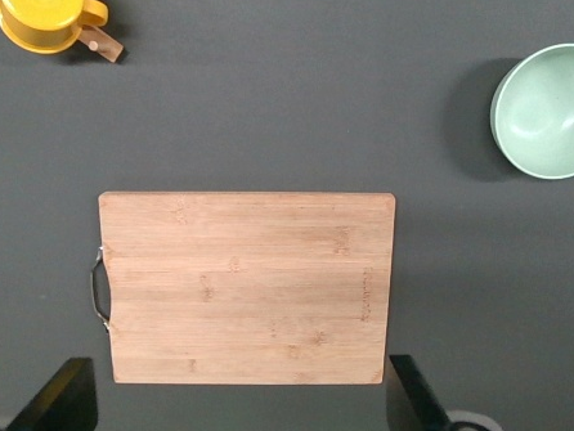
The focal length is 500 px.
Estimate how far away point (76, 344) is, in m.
0.61
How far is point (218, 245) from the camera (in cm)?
56.8
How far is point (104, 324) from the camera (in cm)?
59.8
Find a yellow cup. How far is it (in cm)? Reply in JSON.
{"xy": [45, 3], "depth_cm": 41.9}
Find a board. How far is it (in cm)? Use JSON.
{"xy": [249, 286], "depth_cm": 57.9}
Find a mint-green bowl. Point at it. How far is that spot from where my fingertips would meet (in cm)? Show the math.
Where the fingertips would meet: pixel (242, 388), depth ≈ 16.4 cm
Mint-green bowl: pixel (559, 111), depth ≈ 53.6 cm
Forward = object depth − fingertip depth = 53.6 − 16.4 = 37.2 cm
Right of the fingertips ≈ 31.9 cm
Down from the fingertips ≈ -15.8 cm
Distance = √(forward² + right² + down²) = √(37.2² + 31.9² + (-15.8)²) = 51.5 cm
